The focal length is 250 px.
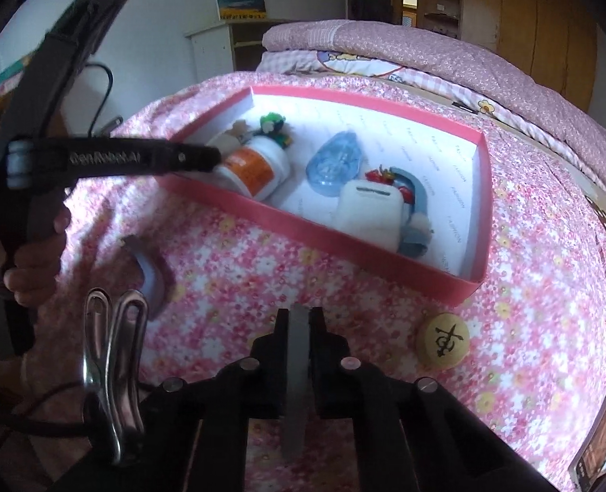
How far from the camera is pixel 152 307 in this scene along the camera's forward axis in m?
0.14

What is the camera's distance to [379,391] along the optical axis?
63 millimetres

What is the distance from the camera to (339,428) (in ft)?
0.33

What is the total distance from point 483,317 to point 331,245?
107 millimetres

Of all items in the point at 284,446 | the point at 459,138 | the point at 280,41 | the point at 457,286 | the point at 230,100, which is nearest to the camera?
the point at 284,446

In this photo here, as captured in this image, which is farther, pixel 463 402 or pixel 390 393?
pixel 463 402

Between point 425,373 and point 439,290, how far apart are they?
0.05 m

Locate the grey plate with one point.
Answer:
(297, 384)

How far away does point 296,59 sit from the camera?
0.66m

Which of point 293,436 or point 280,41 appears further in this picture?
point 280,41

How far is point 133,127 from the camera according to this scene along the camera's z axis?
0.995ft

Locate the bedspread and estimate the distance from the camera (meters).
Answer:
(382, 303), 0.132 meters

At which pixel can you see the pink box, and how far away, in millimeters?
(342, 247), 136 millimeters

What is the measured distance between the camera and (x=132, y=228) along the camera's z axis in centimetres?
18.9

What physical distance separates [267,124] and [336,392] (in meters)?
0.22

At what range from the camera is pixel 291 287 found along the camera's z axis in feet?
0.47

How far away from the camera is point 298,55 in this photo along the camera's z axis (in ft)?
2.12

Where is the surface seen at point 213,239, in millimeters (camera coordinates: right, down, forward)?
(-63, -5, 169)

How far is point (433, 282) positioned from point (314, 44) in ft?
2.67

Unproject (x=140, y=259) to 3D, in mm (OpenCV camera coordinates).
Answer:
(-112, 9, 147)
